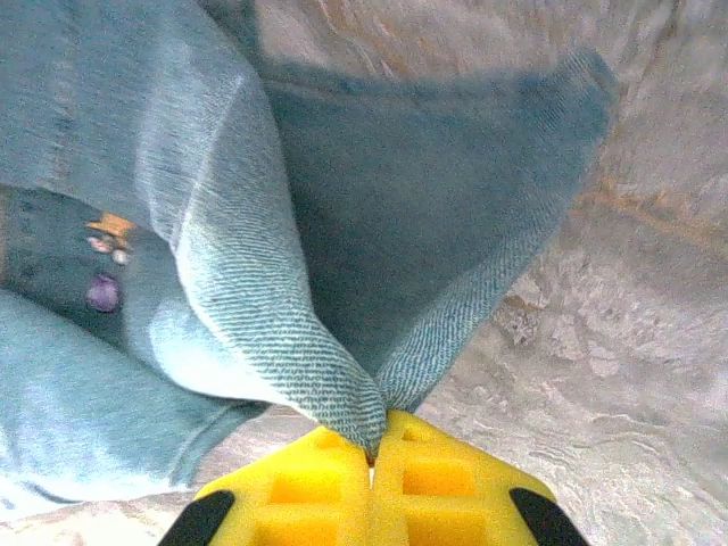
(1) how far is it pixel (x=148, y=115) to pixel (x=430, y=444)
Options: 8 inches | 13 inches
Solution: 8 inches
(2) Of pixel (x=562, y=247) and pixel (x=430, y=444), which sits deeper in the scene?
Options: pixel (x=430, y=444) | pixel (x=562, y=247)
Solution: pixel (x=562, y=247)
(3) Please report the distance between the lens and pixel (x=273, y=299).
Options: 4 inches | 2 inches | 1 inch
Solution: 4 inches
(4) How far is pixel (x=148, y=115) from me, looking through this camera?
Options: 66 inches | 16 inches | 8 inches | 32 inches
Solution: 8 inches
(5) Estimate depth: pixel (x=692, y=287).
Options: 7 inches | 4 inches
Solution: 7 inches
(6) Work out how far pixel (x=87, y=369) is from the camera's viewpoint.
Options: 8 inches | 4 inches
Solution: 8 inches
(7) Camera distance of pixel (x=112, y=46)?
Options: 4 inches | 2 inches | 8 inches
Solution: 8 inches
